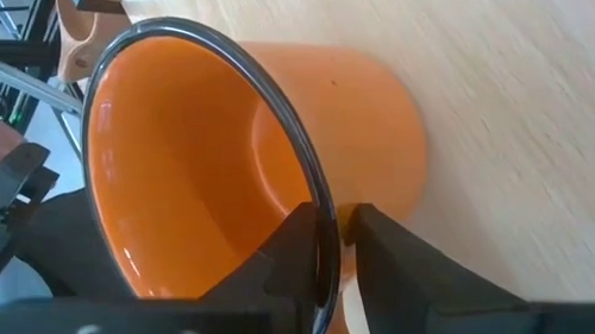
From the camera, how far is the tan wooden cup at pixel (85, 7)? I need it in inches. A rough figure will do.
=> approximately 10 inches
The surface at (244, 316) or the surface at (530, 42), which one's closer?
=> the surface at (244, 316)
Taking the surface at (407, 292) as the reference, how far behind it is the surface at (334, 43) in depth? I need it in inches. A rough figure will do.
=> approximately 4 inches
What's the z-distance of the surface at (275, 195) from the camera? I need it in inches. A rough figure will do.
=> approximately 7 inches
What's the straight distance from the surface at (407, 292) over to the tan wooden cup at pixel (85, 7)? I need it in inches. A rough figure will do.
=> approximately 11 inches
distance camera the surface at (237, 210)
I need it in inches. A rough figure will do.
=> approximately 7 inches
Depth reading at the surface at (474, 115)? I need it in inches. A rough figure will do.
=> approximately 6 inches
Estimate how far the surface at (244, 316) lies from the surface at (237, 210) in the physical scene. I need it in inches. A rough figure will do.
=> approximately 6 inches
